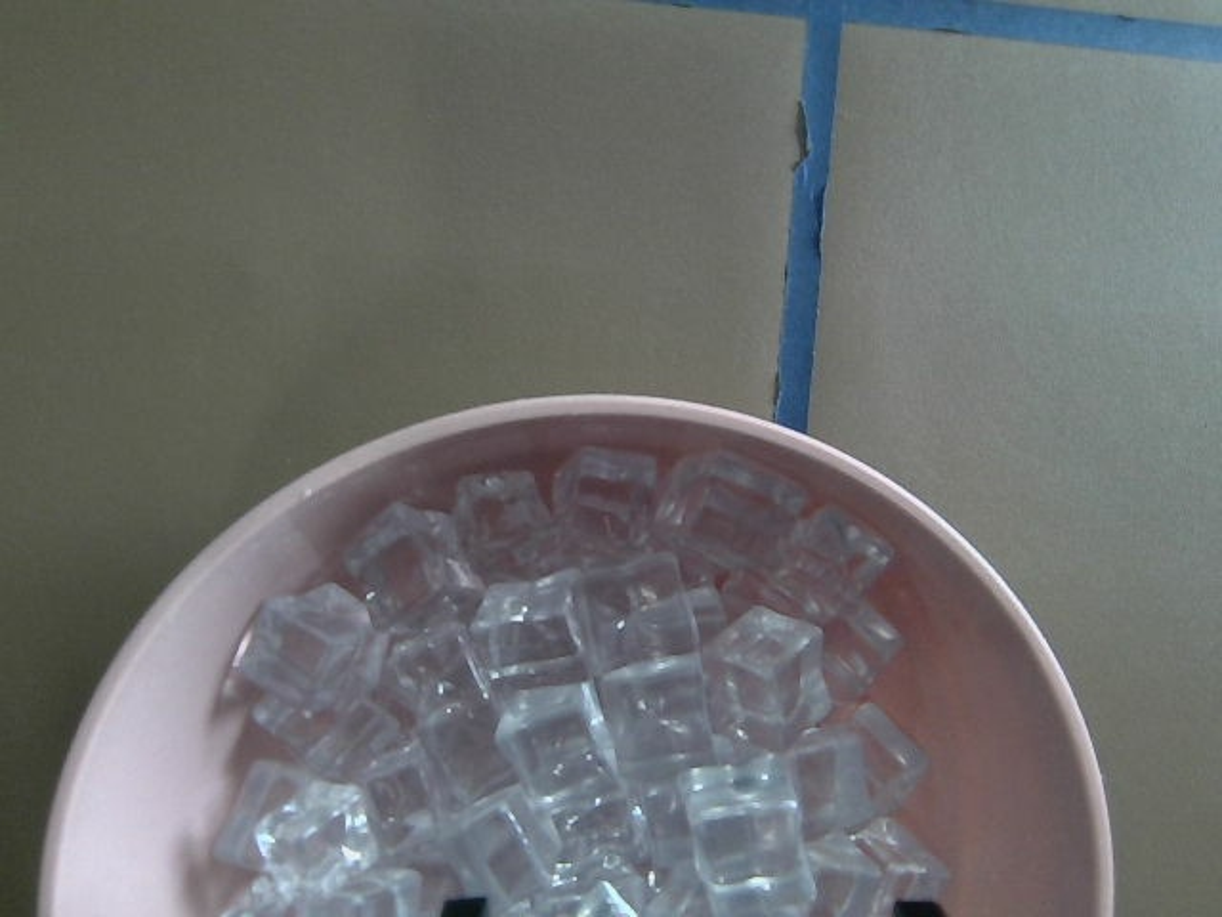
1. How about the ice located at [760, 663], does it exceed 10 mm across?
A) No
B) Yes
B) Yes
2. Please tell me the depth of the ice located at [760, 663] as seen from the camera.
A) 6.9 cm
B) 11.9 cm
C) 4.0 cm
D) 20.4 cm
D) 20.4 cm
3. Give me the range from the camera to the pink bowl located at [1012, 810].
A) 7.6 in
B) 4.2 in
A) 7.6 in
